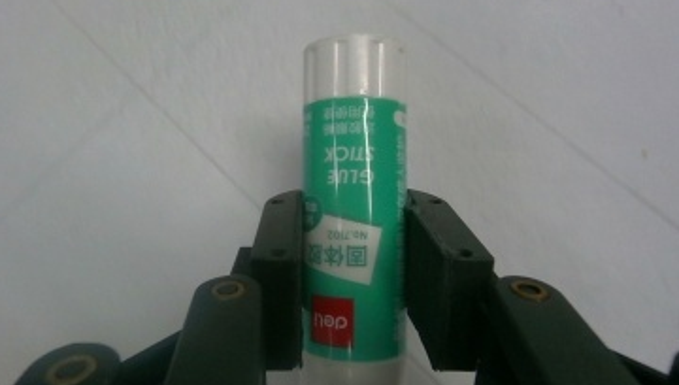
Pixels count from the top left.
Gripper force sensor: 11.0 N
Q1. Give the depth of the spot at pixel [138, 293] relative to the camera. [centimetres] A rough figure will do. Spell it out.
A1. fourteen centimetres

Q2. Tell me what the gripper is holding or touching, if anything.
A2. The gripper is holding a green glue stick.

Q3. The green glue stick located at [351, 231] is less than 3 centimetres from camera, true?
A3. no

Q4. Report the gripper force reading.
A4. The gripper force reading is 11.0 N.

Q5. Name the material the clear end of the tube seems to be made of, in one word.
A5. Plastic

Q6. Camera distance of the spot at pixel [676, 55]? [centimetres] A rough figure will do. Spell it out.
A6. sixteen centimetres

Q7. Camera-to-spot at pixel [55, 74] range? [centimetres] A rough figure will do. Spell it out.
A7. sixteen centimetres

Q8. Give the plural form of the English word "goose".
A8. The plural of "goose" is "geese".

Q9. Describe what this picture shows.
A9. A dark two-fingered gripper is closed around a green-labelled tube with a clear end, above a pale surface with faint lines.

